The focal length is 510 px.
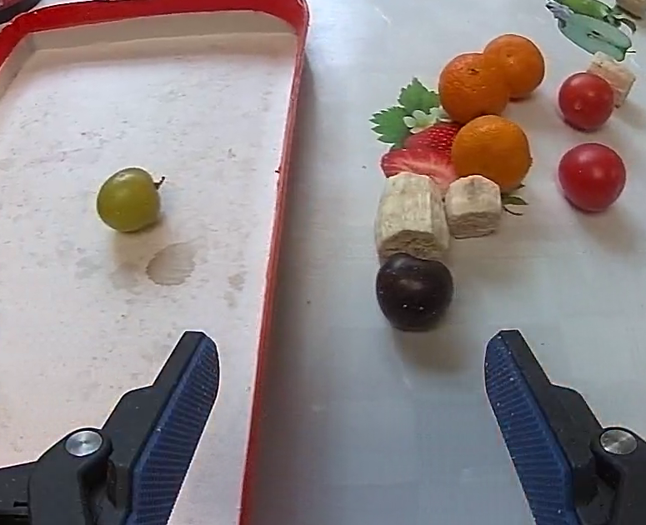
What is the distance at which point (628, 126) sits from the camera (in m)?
0.25

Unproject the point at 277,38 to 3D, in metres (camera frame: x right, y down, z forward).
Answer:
(-0.028, -0.132, 0.285)

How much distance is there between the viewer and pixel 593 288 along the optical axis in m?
0.20

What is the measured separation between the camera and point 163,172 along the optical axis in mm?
230

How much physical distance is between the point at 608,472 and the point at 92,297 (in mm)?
190

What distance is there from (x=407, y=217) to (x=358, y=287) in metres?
0.03

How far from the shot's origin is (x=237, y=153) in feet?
0.77

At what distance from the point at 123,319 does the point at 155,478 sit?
0.12 metres

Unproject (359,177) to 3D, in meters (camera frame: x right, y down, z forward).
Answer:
(0.016, -0.038, 0.230)

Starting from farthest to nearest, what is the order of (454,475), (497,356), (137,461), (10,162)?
(10,162), (454,475), (497,356), (137,461)

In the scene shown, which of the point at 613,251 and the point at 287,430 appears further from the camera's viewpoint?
the point at 613,251

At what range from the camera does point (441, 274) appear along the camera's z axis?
0.18 metres

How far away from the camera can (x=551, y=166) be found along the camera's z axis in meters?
0.23

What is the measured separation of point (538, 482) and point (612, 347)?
0.13 meters

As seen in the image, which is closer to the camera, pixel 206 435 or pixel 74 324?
pixel 206 435

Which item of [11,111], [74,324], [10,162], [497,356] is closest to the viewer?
[497,356]

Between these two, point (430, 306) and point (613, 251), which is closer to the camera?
point (430, 306)

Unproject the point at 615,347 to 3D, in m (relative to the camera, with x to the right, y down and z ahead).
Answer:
(0.117, 0.037, 0.181)

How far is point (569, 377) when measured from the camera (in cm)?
17.7

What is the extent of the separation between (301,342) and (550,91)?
0.659 feet

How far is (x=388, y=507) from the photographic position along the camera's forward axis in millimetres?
156

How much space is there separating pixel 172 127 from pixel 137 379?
13.0 cm

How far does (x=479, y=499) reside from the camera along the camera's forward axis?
0.16 m
